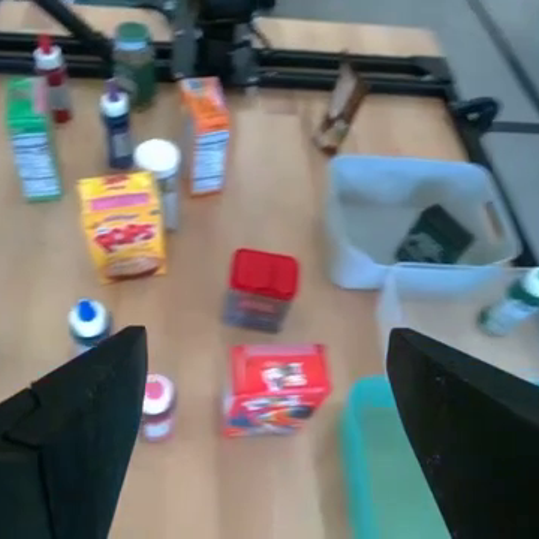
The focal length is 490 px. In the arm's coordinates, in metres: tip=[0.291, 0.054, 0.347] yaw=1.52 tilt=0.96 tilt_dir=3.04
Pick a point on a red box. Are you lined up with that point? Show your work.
Red box: at (273, 385)
Where the gripper would land, going straight down: (205, 529)
Gap right in the picture ~ 0.042 m
Gap up in the picture ~ 0.083 m
Picture right, in the arm's axes = (cos(yaw), sin(yaw)) = (cos(1.52), sin(1.52)) = (0.051, 0.999)
Picture up, in the arm's axes = (-sin(yaw), cos(yaw)) = (-0.999, 0.051)
Move = gap right * picture right + gap up * picture up = 0.042 * (0.051, 0.999) + 0.083 * (-0.999, 0.051) = (-0.081, 0.046) m
New position = tip + move = (0.291, 0.054) + (-0.081, 0.046) = (0.210, 0.100) m
Distance to move = sqrt((-0.081)**2 + 0.046**2) = 0.093 m
Lined up (within 0.02 m)? 0.093 >= 0.02, so no
